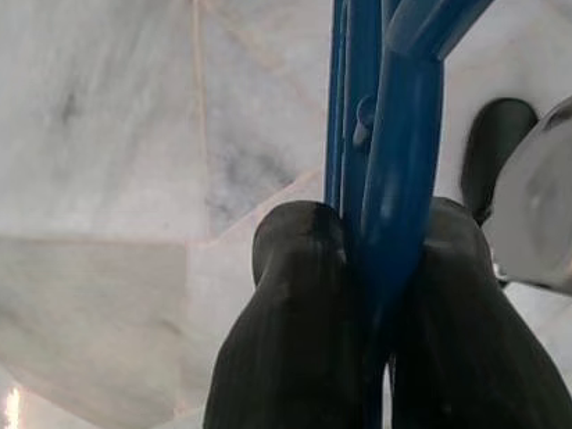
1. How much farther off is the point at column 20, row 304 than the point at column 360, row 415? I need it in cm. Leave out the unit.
65.5
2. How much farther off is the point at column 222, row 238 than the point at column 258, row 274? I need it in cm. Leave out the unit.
59.3
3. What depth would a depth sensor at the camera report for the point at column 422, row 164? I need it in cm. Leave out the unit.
6.8
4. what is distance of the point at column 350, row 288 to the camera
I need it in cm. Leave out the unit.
7.2
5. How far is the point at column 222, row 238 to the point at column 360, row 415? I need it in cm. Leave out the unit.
61.6
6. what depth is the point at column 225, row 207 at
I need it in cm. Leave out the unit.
66.5
